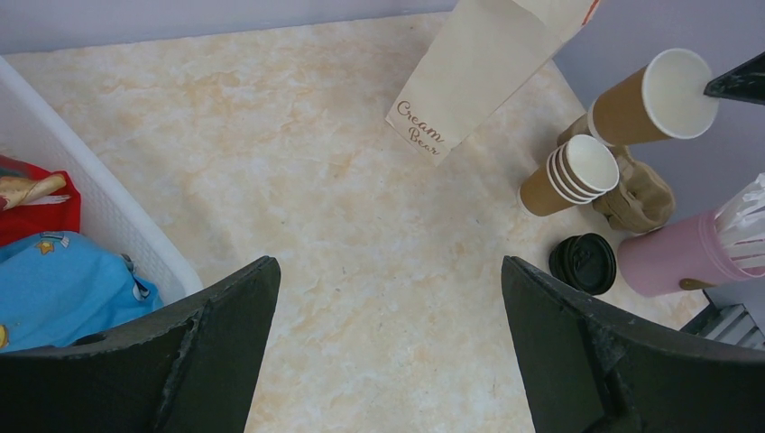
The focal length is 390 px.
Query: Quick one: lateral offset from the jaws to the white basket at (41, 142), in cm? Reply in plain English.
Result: Taken left-right from the claw, the white basket at (41, 142) is located 33.7 centimetres left.
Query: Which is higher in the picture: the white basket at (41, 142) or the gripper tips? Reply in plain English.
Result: In the picture, the white basket at (41, 142) appears higher than the gripper tips.
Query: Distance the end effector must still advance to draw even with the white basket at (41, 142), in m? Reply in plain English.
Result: The approach depth from the fingertips to the white basket at (41, 142) is about 0.213 metres.
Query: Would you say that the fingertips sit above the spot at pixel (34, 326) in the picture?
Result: Yes.
